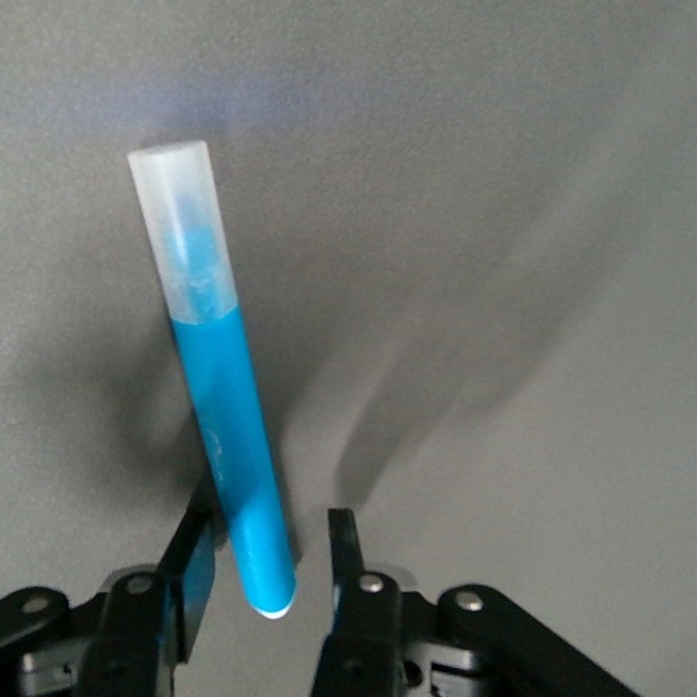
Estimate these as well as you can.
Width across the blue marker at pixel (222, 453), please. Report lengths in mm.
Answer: 16 millimeters
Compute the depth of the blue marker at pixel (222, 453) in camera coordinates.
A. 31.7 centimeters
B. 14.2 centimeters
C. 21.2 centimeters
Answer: B
